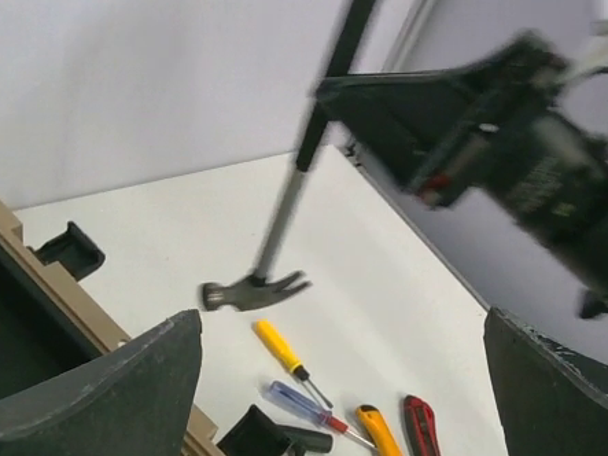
Query: Quick one: depth of pixel [159, 132] in cm?
Result: 77.5
Query: how far is it pixel [346, 41] to pixel [279, 113]
[cm]
Result: 60.5
Query: What's the camera depth reading for pixel [107, 431] in cm?
Result: 9.2
Query: Guess how far pixel [135, 124] is from the lens. [cm]
Result: 73.5
Query: Check if pixel [389, 250] is closer to camera than pixel [346, 41]. Reply YES or NO.
Result: NO.
